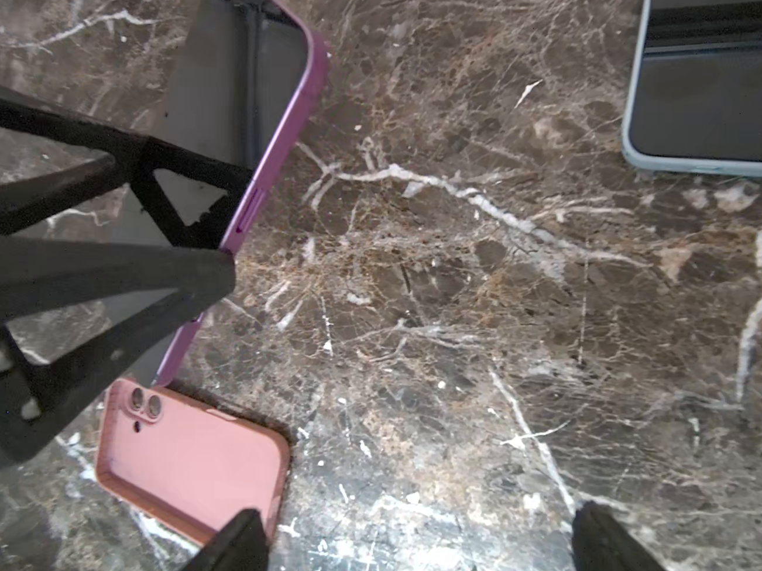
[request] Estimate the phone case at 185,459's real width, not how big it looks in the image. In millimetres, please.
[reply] About 77 millimetres.
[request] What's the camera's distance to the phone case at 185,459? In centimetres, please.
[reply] About 25.9 centimetres.
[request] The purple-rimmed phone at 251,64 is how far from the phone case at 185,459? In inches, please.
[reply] About 9.3 inches.
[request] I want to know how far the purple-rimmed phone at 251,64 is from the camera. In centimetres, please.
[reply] About 13.3 centimetres.
